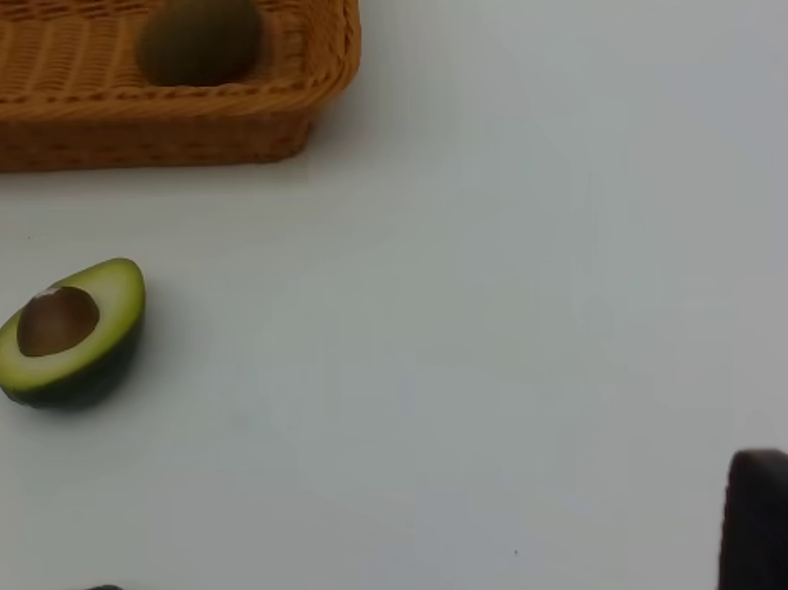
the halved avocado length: 0.078 meters
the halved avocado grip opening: 0.054 meters
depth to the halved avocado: 0.438 meters
